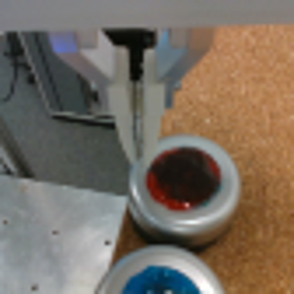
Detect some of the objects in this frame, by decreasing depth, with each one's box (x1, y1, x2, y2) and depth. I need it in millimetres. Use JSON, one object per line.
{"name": "perforated metal plate", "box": [0, 175, 126, 294], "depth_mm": 688}
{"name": "round silver metal container", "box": [130, 136, 242, 245], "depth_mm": 201}
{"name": "round silver metal container", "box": [98, 245, 224, 294], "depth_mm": 182}

